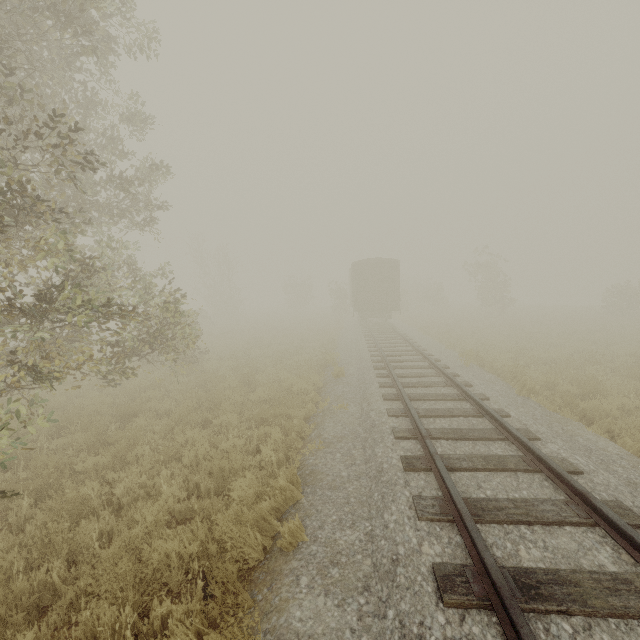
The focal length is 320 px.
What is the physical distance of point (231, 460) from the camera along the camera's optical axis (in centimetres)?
576

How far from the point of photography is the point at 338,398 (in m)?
8.66

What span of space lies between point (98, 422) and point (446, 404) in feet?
26.8

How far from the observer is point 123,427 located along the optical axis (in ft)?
27.5

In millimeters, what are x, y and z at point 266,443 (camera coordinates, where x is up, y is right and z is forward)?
(-2521, -1092, 6531)

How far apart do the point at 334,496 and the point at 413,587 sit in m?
1.70

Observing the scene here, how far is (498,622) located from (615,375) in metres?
11.9

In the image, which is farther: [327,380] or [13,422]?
[327,380]

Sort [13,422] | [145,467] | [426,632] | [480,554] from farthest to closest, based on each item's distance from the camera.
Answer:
1. [13,422]
2. [145,467]
3. [480,554]
4. [426,632]

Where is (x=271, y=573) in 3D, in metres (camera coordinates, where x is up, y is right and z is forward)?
(-2.80, -0.54, 3.54)

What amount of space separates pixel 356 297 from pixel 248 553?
20.6 metres

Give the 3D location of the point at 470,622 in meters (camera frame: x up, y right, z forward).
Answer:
(-2.48, 1.24, 2.63)

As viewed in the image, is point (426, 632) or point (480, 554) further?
point (480, 554)

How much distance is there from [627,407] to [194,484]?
983 centimetres

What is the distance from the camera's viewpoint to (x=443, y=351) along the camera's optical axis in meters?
14.4

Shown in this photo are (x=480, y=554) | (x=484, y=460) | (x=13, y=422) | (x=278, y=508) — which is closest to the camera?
(x=480, y=554)

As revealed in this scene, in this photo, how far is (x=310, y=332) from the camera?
76.3ft

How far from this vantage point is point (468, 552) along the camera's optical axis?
3.25 m

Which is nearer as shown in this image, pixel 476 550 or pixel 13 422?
pixel 476 550

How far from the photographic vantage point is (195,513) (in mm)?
4637

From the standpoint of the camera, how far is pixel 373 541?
367 centimetres

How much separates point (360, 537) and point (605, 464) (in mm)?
4248

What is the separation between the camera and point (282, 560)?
362cm
